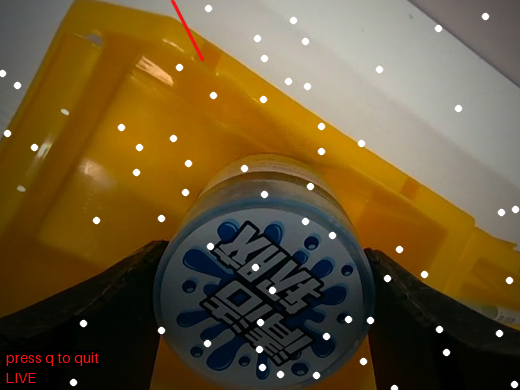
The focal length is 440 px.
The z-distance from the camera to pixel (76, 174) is 210 millimetres.
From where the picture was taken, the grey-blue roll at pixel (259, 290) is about 115 millimetres away.
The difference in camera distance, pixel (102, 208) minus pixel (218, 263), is 102 millimetres.
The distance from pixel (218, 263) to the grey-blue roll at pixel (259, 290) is 13 millimetres.
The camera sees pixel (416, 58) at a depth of 245 millimetres.
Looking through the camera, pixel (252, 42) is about 225 millimetres away.
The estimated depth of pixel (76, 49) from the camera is 170 millimetres.
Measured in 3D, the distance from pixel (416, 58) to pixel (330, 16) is 56 millimetres.
